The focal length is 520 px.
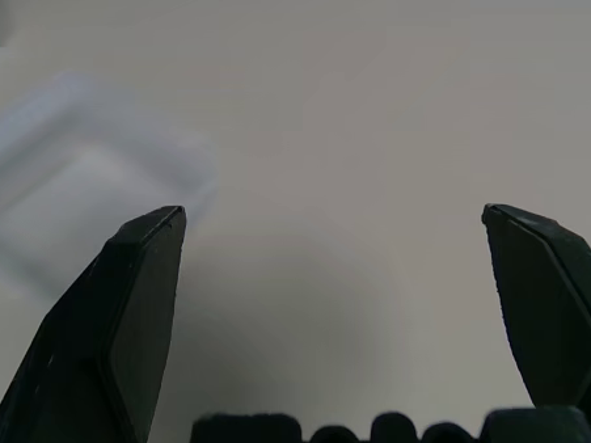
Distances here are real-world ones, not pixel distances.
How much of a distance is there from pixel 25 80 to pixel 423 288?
0.291 metres

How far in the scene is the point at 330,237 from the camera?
25.8 cm

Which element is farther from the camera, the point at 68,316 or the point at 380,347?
the point at 380,347

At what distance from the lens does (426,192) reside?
0.274m

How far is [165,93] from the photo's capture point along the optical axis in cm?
32.8

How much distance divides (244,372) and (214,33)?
25.3 cm

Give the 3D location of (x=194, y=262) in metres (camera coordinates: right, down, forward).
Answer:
(-0.049, 0.020, 0.251)

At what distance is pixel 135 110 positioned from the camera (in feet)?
1.043

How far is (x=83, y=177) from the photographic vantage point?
286mm

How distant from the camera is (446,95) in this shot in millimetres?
321

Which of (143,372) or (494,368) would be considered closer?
(143,372)

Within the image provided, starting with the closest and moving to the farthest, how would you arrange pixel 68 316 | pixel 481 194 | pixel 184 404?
pixel 68 316, pixel 184 404, pixel 481 194

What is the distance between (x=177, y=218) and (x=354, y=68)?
0.251m

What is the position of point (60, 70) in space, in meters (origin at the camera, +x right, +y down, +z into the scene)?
(-0.161, -0.104, 0.348)

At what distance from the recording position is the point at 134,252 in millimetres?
97

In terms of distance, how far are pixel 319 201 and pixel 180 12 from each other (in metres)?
0.215

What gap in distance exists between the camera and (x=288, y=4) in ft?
1.279

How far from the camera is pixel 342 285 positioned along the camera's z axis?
242 mm

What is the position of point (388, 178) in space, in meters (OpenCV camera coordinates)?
(0.050, -0.023, 0.280)

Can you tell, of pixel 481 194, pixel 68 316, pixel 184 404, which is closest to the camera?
pixel 68 316

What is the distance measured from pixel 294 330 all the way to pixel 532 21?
0.967 feet

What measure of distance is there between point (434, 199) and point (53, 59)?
278mm
